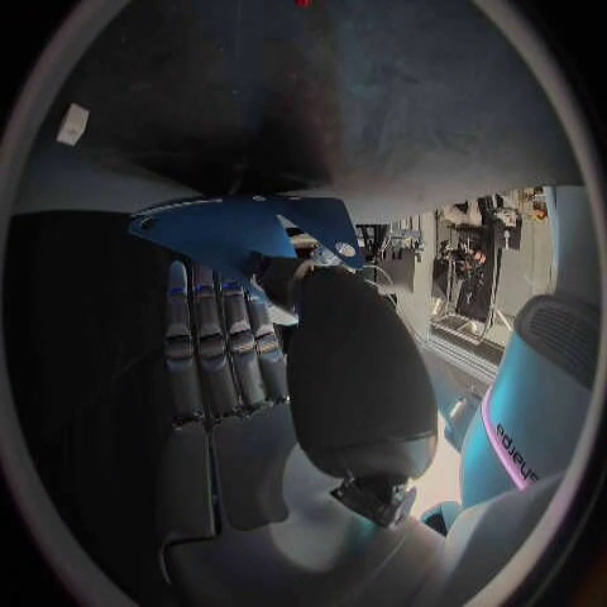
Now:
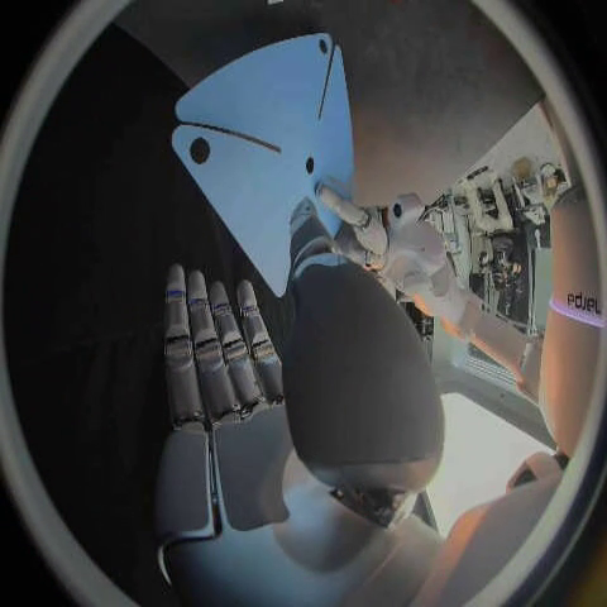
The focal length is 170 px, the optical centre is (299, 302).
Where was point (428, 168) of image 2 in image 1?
[381, 207]
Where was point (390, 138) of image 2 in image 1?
[327, 188]
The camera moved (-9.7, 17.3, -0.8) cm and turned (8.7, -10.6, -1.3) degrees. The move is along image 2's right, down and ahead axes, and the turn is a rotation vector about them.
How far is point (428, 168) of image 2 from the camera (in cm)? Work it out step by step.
Same point in image 1: (381, 207)
Lens distortion: too large to triangulate
Depth: about 33.3 cm
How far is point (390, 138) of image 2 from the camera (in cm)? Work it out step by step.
Same point in image 1: (327, 188)
Lens distortion: too large to triangulate
Depth: about 27.0 cm
